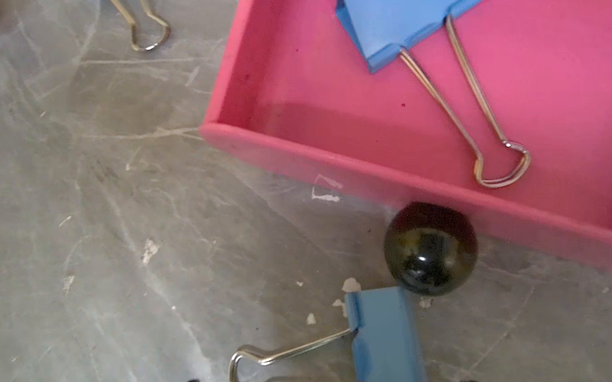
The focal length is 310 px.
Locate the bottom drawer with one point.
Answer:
(353, 164)

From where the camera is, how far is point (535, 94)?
4.80 inches

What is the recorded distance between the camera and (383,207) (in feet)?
0.439

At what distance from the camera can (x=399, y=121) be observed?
131mm

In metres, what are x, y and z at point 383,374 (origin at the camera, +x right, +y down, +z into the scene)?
(0.030, 0.065, 0.110)

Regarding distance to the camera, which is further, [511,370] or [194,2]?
[194,2]

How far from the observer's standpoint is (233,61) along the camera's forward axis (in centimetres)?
11.7

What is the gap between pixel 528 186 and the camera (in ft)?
0.381

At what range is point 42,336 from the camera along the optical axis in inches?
5.90

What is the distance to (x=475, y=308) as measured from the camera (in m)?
0.118

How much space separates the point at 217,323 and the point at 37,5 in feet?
0.645

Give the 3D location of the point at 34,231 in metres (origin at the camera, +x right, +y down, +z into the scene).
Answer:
(-0.136, 0.020, 0.163)

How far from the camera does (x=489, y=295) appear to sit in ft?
0.387

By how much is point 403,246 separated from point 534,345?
71 millimetres

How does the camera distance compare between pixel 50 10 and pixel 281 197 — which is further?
pixel 50 10

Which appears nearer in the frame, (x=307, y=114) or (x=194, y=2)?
(x=307, y=114)

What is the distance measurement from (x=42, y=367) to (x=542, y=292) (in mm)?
224

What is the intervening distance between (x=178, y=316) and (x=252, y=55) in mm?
109
